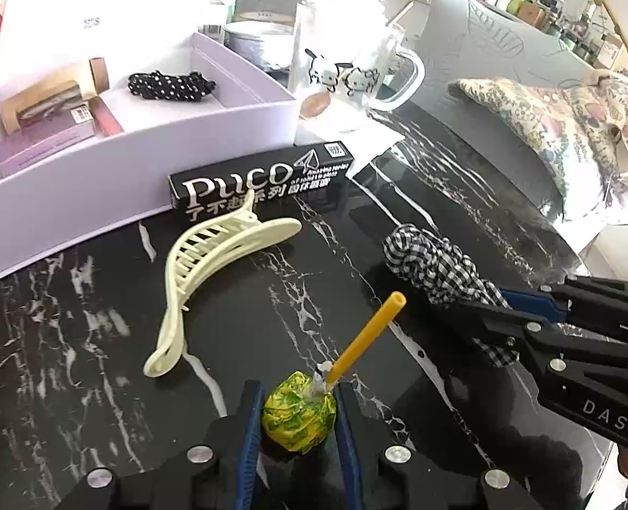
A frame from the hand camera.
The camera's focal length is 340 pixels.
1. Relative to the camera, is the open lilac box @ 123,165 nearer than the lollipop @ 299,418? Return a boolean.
False
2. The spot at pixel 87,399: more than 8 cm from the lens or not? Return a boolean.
True
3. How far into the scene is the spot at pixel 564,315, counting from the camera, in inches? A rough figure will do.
6
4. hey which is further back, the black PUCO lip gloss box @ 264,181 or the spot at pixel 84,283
black PUCO lip gloss box @ 264,181
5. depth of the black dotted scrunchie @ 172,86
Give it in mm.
254
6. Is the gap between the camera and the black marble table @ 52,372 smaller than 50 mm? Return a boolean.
False
